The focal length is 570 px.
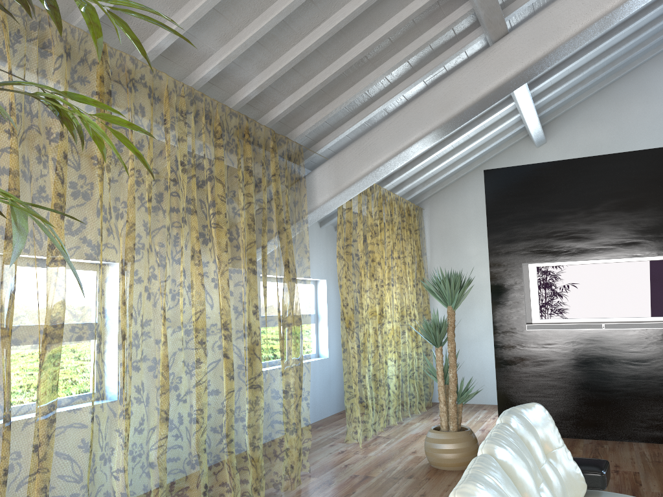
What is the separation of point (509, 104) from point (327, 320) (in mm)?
3179

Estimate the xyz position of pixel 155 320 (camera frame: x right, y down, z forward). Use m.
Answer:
(-2.31, 0.94, 7.51)

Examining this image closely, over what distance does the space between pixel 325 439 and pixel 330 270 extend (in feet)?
7.23

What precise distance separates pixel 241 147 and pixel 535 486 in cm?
690

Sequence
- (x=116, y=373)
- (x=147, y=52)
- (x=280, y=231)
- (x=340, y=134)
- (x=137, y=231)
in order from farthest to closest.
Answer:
(x=280, y=231) > (x=137, y=231) > (x=116, y=373) > (x=340, y=134) > (x=147, y=52)

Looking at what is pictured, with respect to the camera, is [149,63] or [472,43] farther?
[472,43]

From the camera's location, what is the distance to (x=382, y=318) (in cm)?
1473

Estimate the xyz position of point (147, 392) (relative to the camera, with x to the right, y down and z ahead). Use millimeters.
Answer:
(-2347, 1842, 7343)

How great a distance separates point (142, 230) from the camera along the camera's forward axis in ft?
25.6

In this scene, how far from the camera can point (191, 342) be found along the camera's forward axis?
7766 millimetres

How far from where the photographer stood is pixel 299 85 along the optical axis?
414 cm

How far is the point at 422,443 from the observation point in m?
5.25

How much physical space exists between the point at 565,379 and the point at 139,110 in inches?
241

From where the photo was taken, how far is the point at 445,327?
14.7ft

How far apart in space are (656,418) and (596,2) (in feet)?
11.5

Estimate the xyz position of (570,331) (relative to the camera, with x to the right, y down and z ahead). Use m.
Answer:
(2.22, 0.78, 5.35)

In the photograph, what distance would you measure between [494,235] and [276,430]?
15.4 feet

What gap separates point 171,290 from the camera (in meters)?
7.82

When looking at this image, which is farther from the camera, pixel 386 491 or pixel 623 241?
pixel 623 241

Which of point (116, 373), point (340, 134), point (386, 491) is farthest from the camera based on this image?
point (116, 373)

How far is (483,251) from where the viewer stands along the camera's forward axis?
7402 millimetres

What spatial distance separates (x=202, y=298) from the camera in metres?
11.9

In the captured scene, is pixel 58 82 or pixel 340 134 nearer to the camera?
pixel 340 134
